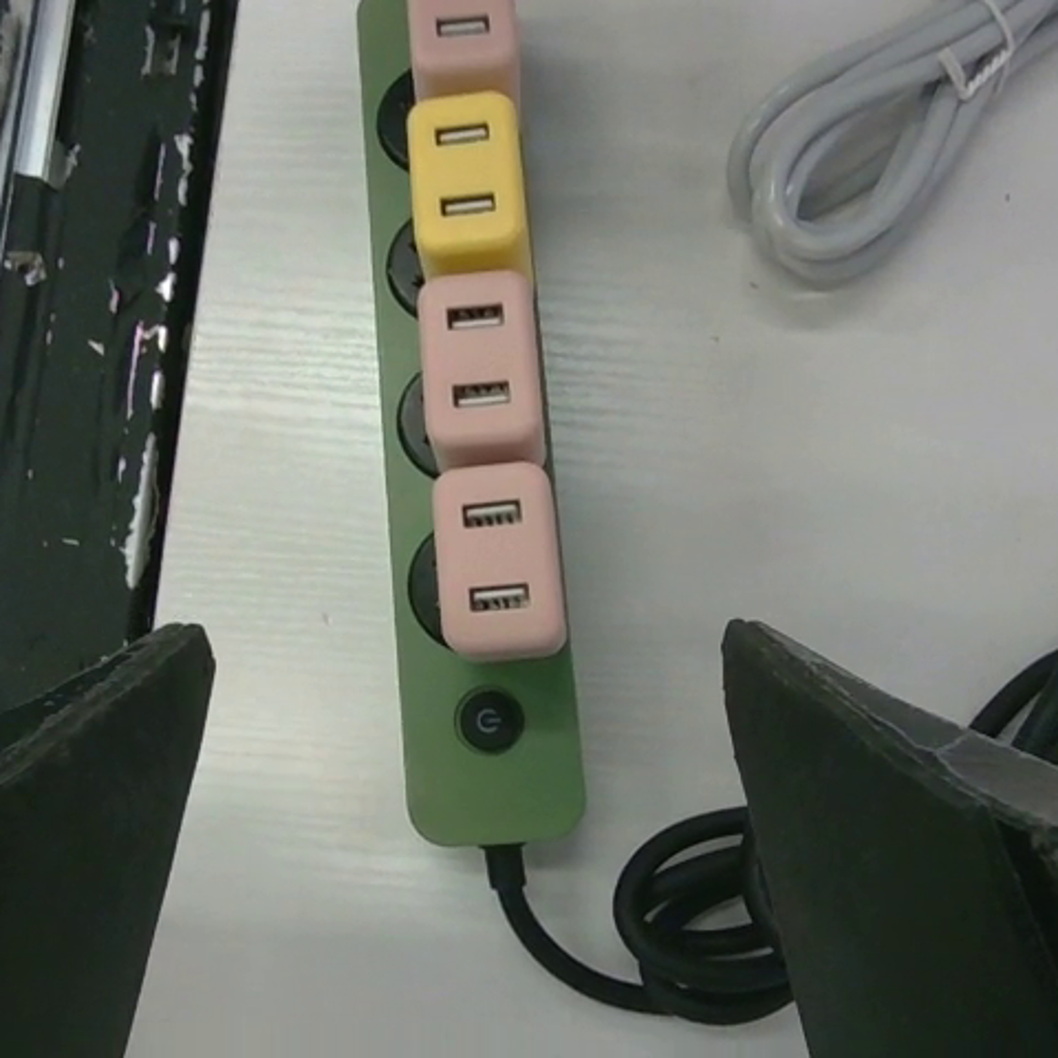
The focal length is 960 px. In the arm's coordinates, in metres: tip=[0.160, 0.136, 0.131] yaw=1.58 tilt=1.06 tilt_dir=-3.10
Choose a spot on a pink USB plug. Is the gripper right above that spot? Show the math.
Pink USB plug: pixel (477, 54)
Spot straight below the gripper: (476, 654)
Gap right in the picture ~ 0.001 m
Gap up in the picture ~ 0.138 m
Picture right, in the arm's axes = (cos(yaw), sin(yaw)) = (cos(1.58), sin(1.58)) = (-0.009, 1.000)
Picture up, in the arm's axes = (-sin(yaw), cos(yaw)) = (-1.000, -0.009)
Move = gap right * picture right + gap up * picture up = 0.001 * (-0.009, 1.000) + 0.138 * (-1.000, -0.009) = (-0.138, 0.000) m
New position = tip + move = (0.160, 0.136) + (-0.138, 0.000) = (0.022, 0.136) m
Distance to move = sqrt((-0.138)**2 + 0.000**2) = 0.138 m
Lined up (within 0.02 m)? 0.138 >= 0.02, so no
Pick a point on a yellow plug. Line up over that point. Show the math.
Yellow plug: pixel (463, 126)
Spot straight below the gripper: (476, 654)
Gap right in the picture ~ -0.002 m
Gap up in the picture ~ 0.121 m
Picture right, in the arm's axes = (cos(yaw), sin(yaw)) = (cos(1.58), sin(1.58)) = (-0.009, 1.000)
Picture up, in the arm's axes = (-sin(yaw), cos(yaw)) = (-1.000, -0.009)
Move = gap right * picture right + gap up * picture up = -0.002 * (-0.009, 1.000) + 0.121 * (-1.000, -0.009) = (-0.121, -0.003) m
New position = tip + move = (0.160, 0.136) + (-0.121, -0.003) = (0.039, 0.133) m
Distance to move = sqrt((-0.121)**2 + (-0.003)**2) = 0.121 m
Lined up before the move (within 0.02 m)? 0.121 >= 0.02, so no
